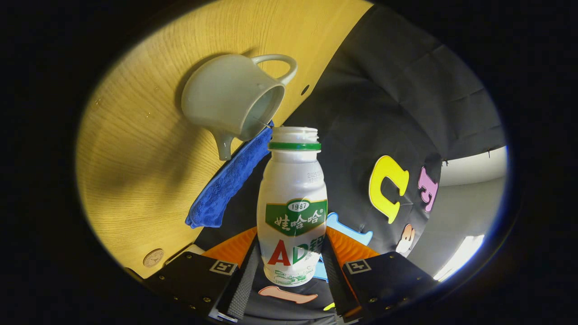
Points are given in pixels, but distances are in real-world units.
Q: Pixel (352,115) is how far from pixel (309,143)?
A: 60.8 cm
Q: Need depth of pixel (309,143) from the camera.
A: 9.1 cm
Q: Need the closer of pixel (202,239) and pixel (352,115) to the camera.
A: pixel (202,239)
